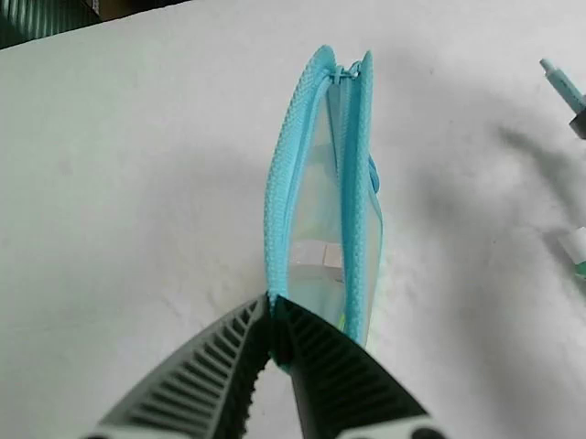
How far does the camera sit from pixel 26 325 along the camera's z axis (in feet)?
1.133

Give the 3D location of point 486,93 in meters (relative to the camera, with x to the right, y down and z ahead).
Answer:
(0.169, -0.111, 0.362)

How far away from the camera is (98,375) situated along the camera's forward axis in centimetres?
32.8

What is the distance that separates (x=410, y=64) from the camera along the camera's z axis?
377 millimetres

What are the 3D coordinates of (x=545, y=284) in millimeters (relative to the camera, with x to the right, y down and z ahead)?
(186, 47, 305)

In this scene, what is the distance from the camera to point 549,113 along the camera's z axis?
351mm

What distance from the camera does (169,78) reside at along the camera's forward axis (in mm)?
392

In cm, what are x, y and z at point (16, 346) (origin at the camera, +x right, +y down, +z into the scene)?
(-22.9, 10.4, 34.3)

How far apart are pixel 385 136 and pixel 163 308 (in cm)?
23.8

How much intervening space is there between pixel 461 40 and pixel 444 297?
0.770 ft

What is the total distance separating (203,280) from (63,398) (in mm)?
144

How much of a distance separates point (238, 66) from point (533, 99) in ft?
0.862

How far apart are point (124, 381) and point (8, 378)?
102mm

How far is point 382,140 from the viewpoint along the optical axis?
1.195ft

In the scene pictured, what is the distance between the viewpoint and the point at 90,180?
375mm

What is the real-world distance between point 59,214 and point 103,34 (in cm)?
18.5

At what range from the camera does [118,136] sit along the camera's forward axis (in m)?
0.384

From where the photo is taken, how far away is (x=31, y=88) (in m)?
0.407
